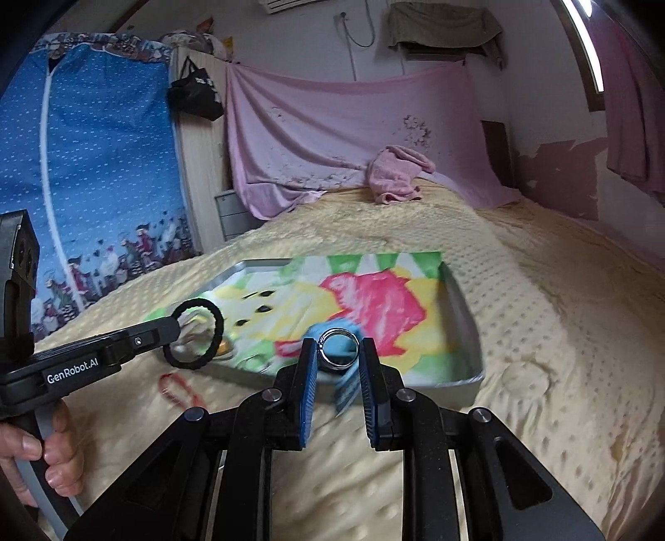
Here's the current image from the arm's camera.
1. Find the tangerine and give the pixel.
I can't spot any tangerine.
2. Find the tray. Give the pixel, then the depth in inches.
(465, 320), 9.3 in
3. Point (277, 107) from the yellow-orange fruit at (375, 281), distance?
I don't see a yellow-orange fruit.
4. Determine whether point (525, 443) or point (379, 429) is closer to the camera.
Point (379, 429)
